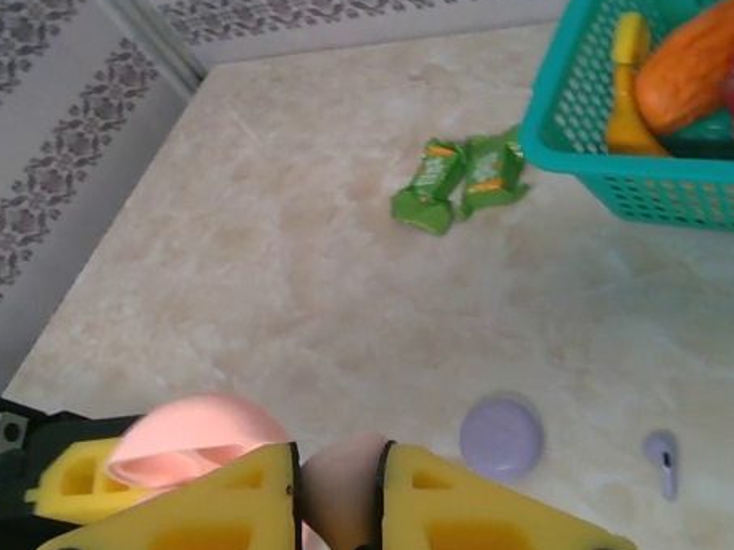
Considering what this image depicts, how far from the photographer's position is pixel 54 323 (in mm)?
707

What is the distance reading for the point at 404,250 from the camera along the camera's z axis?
1.736 feet

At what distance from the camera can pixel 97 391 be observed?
2.006 ft

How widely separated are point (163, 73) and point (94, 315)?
1.235 ft

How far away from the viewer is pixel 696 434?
363mm

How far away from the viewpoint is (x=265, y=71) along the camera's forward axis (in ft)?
2.588

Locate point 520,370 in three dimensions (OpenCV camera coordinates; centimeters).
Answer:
(10.1, 6.2, 42.9)

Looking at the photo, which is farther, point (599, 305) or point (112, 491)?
point (599, 305)

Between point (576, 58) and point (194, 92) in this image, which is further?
point (194, 92)

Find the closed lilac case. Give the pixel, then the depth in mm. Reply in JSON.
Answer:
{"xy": [502, 434], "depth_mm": 392}

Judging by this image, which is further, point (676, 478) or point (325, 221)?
point (325, 221)

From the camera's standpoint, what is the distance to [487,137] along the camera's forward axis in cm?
54.6

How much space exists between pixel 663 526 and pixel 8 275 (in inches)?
27.66

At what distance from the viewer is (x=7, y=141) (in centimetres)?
70.3

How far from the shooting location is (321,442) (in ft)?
1.539

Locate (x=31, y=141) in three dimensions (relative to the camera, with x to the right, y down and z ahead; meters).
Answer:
(-0.399, -0.159, 0.726)

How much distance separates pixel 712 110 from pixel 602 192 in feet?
0.343
